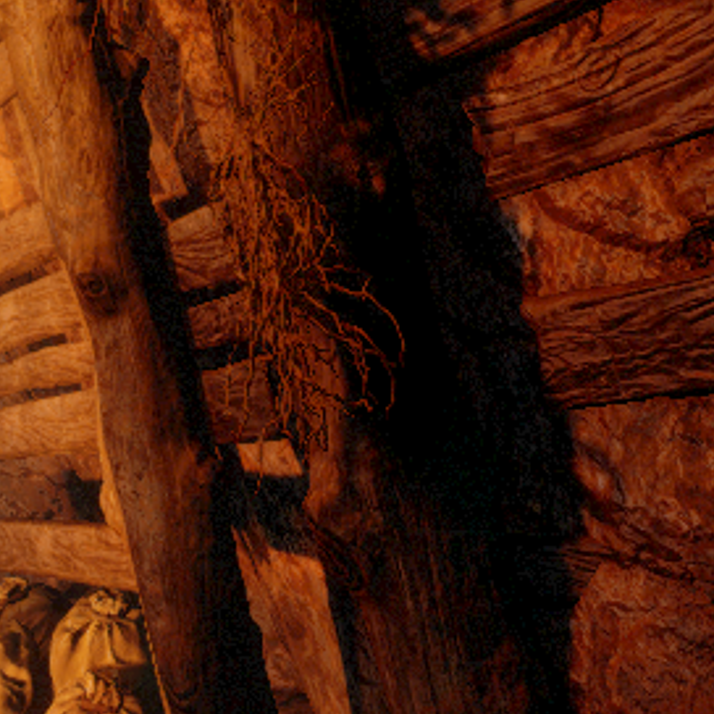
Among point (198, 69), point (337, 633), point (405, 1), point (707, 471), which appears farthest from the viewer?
point (337, 633)

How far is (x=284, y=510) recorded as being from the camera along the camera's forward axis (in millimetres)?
3520

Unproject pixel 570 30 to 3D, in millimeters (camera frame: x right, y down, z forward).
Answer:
(460, -700, 1681)

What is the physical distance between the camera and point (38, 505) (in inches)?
216

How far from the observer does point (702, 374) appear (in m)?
1.65

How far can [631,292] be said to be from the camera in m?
1.70

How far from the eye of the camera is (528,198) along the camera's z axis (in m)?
1.88

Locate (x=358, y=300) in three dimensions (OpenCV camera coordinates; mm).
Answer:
(5, -136, 1868)

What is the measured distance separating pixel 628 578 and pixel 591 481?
0.65ft

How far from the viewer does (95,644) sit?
4.30m

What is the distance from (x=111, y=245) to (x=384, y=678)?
1459 millimetres

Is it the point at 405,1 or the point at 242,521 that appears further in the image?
the point at 242,521

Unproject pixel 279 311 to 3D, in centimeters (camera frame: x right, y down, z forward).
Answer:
(-15, -11, 173)

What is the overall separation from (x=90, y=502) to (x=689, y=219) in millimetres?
4425

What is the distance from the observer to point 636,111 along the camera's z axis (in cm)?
157

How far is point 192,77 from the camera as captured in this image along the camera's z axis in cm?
289

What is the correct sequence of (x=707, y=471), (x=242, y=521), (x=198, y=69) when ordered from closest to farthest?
(x=707, y=471) → (x=198, y=69) → (x=242, y=521)

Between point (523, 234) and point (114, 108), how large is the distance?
4.86ft

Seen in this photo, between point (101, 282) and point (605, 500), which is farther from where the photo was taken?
point (101, 282)

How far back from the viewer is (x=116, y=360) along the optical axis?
2.71 meters

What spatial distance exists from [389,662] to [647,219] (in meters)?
1.09

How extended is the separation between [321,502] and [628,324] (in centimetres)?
75

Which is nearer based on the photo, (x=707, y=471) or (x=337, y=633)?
(x=707, y=471)
